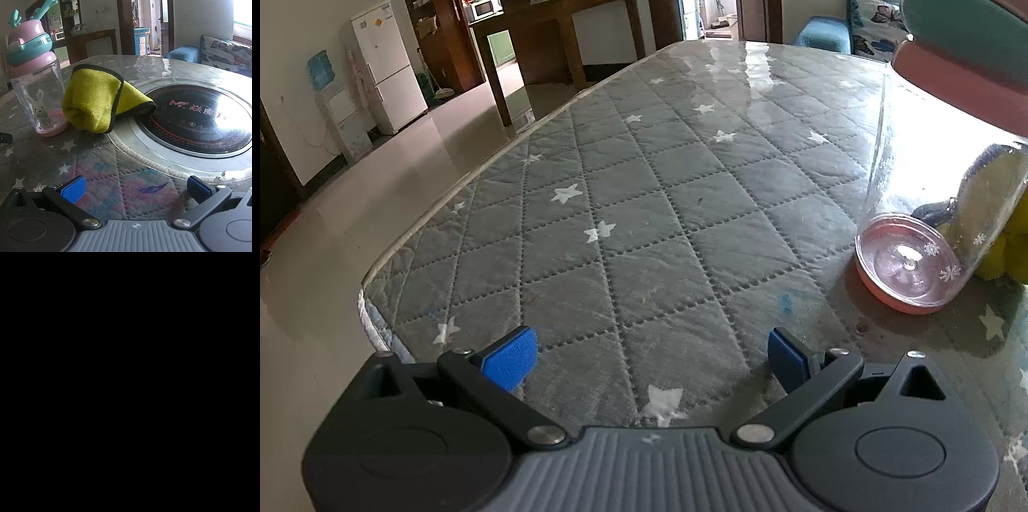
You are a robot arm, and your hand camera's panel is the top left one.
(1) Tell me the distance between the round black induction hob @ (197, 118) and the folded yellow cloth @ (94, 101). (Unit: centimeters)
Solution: approximately 18.4cm
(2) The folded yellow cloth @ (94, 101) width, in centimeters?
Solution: approximately 9.1cm
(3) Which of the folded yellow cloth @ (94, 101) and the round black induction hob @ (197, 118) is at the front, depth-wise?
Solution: the folded yellow cloth
